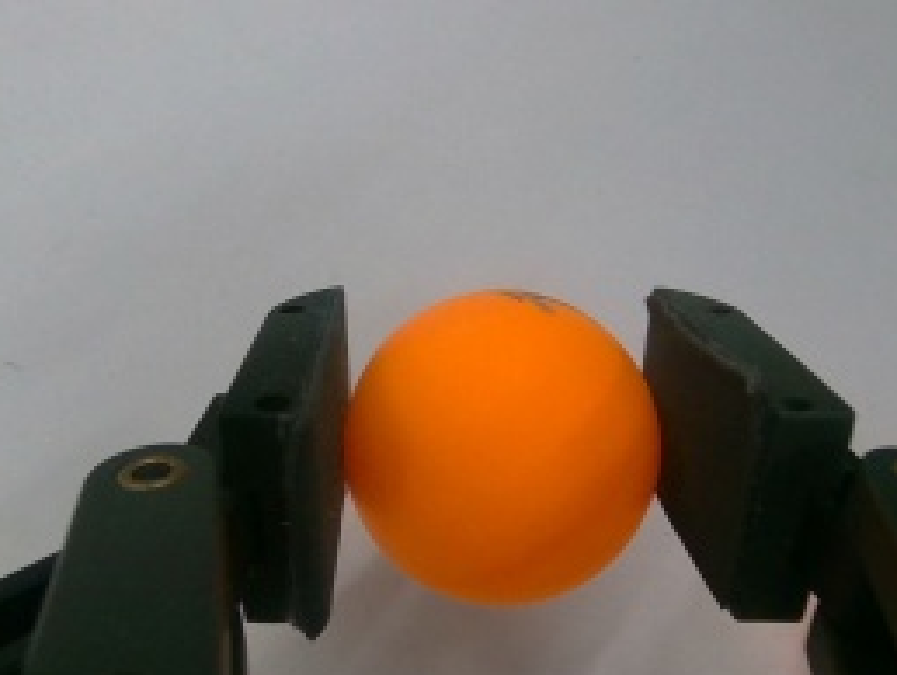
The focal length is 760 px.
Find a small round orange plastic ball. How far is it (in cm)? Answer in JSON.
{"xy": [502, 419], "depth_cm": 8.5}
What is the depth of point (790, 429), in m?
0.079
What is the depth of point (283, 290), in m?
0.156
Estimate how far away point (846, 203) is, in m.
0.189
